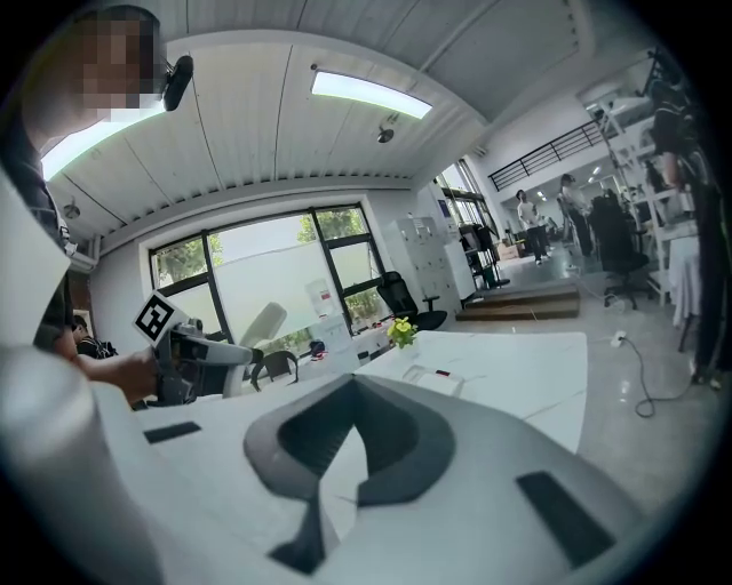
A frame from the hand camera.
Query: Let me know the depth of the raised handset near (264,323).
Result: ~25.3 cm.
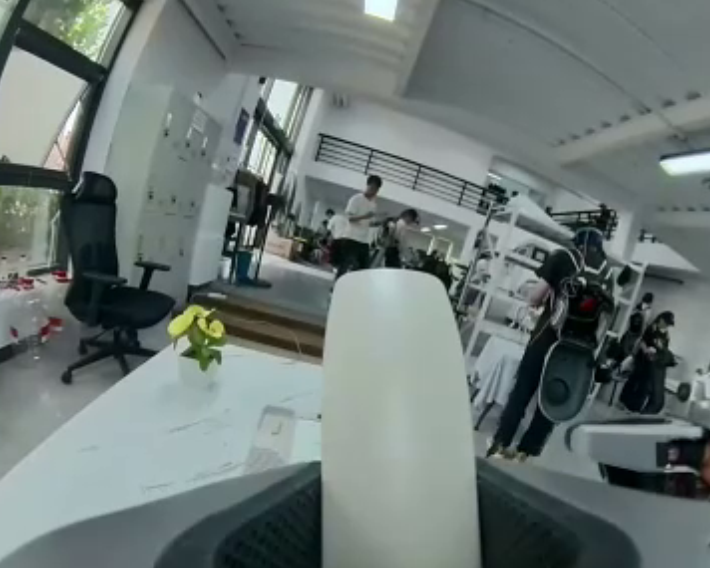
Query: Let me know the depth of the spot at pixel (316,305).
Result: ~363.2 cm.
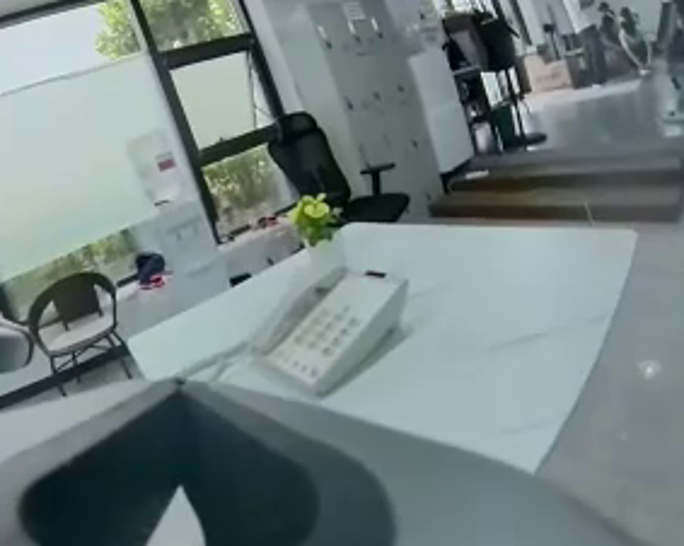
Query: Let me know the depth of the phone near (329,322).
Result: ~53.3 cm.
